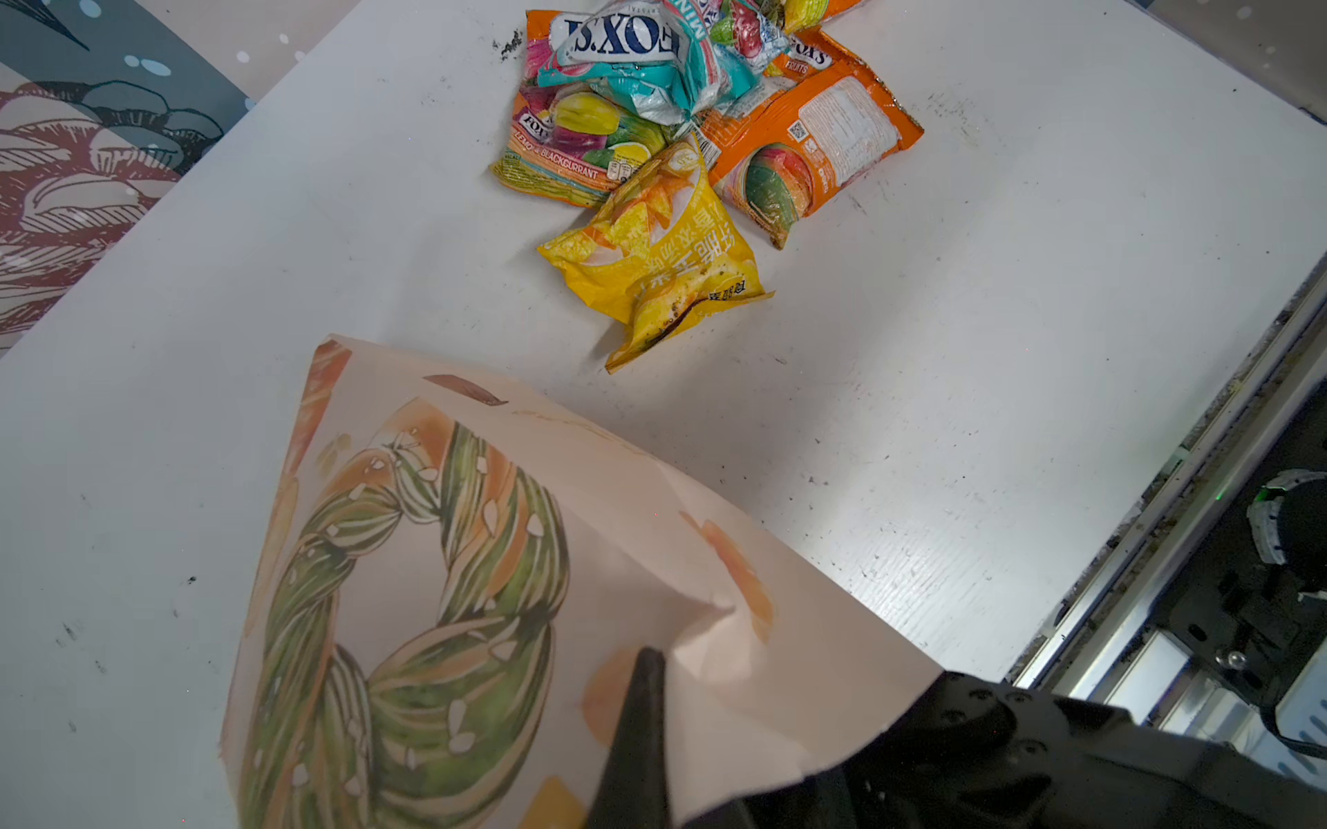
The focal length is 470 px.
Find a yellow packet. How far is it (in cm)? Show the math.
Pixel: (656, 263)
Edge pixels: (576, 293), (729, 216)
Apparent size = sqrt((729 - 576)^2 + (293 - 216)^2) = 171 px
Real size ≈ 11.1 cm
Depth = focal length * real size / apparent size = 470 * 11.1 / 171 = 30.5 cm
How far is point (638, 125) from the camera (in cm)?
33.8
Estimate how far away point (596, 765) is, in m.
0.10
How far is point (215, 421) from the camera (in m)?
0.36
